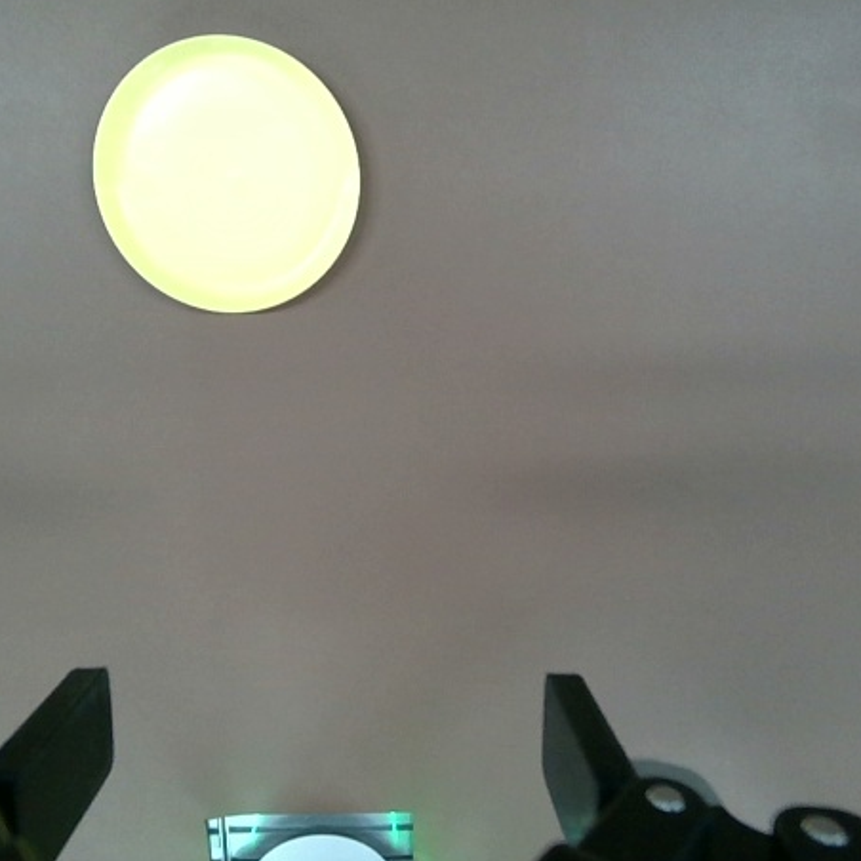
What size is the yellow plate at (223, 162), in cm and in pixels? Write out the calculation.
Real size ≈ 18.5 cm
Edge pixels: (226, 37), (226, 311)
Size in pixels = 311 - 37 = 274 px
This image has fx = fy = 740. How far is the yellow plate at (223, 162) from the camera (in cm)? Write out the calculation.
Depth = focal length × real size / size in pixels = 740 × 18.5 / 274 = 50.0 cm
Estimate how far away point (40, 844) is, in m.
0.119
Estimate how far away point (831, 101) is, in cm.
52.5
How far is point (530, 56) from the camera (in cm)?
51.1
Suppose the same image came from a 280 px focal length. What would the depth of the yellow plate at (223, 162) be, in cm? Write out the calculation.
Depth = focal length × real size / size in pixels = 280 × 18.5 / 274 = 18.9 cm
